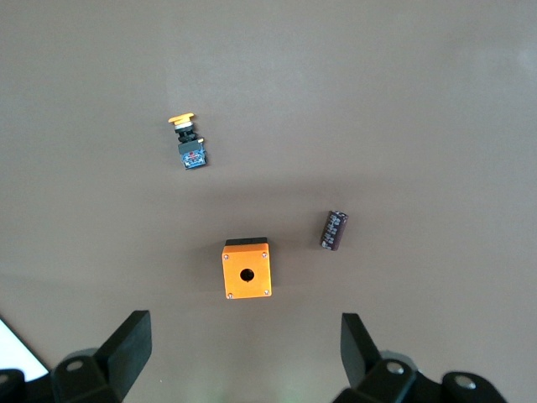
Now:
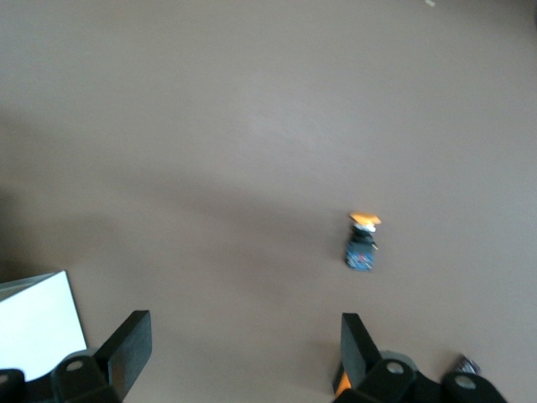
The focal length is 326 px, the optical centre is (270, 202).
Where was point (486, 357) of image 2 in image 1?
[353, 204]
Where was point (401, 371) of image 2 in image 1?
on the gripper
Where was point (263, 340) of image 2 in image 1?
[152, 263]
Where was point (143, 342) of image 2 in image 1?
on the gripper
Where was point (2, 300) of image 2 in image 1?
out of view
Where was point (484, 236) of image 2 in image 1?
[302, 93]
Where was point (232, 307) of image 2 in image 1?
[112, 245]
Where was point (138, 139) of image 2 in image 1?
out of view
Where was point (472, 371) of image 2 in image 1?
[339, 220]
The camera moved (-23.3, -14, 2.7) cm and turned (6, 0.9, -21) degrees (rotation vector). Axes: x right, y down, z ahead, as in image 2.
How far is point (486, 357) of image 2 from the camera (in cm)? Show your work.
Same point in image 1: (353, 204)
Lens distortion: small
With the camera's turn undone = (353, 204) rotated by (-6, -0.9, 21) degrees = (336, 266)
Disparity in x = 336 − 486 = -150 px
Pixels from centre = 336 − 270 = 66 px
Depth = (focal length × move right − pixels from centre × move ahead) / disparity = (326 × (-23.3) − 66 × 2.7) / (-150) = (-7595.8 − 178.2) / (-150) = -7774 / (-150) = 51.8 cm
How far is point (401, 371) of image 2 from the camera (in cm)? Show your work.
Same point in image 1: it moves with the camera, so can't triangulate
Depth by eye ≈ 10.2 cm
